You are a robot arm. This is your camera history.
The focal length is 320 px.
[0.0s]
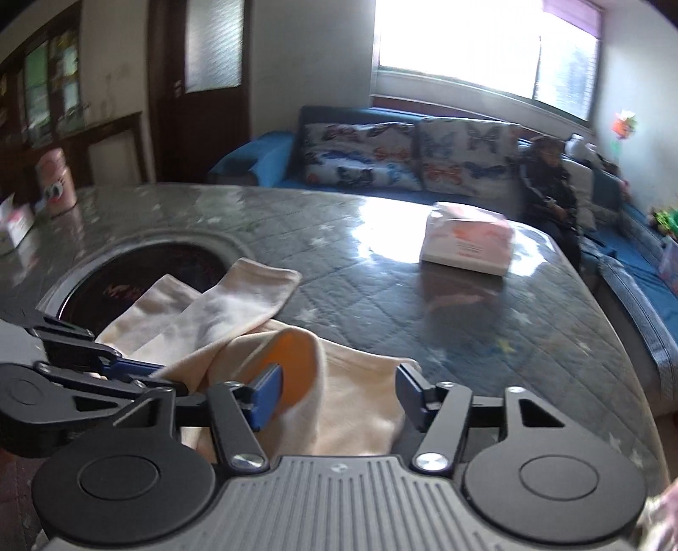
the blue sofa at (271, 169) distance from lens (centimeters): 130
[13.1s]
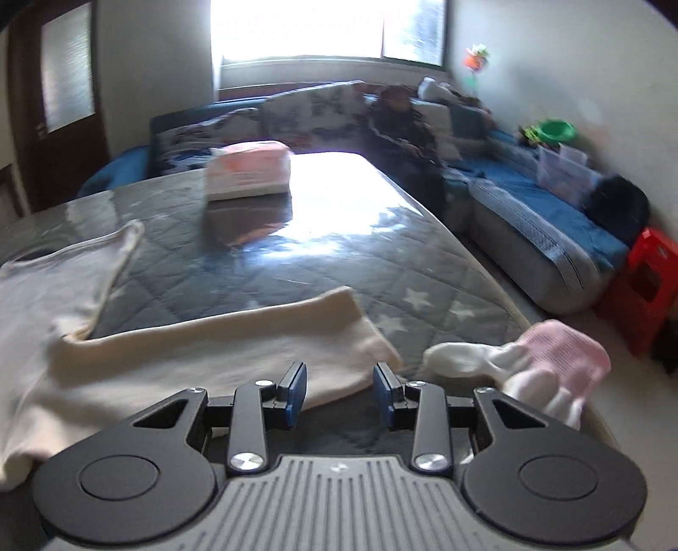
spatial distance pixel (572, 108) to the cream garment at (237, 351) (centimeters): 219
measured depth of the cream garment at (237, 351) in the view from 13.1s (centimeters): 20
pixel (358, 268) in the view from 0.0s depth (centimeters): 37
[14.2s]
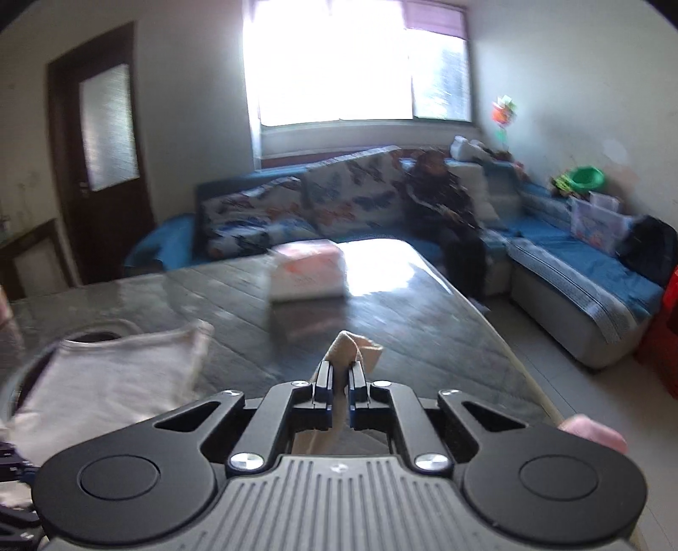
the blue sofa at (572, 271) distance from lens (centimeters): 112
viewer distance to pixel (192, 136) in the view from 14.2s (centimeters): 168
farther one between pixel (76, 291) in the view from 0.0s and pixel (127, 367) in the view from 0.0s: pixel (76, 291) in the view from 0.0s
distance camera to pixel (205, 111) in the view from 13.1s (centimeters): 149
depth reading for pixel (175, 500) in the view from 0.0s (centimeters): 4
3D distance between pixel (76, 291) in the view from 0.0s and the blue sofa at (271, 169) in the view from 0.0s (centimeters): 114
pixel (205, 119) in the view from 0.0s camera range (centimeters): 190
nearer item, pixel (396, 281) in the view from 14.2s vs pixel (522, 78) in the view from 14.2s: pixel (396, 281) in the view from 14.2s
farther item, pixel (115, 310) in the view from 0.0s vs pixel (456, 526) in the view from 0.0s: pixel (115, 310) in the view from 0.0s
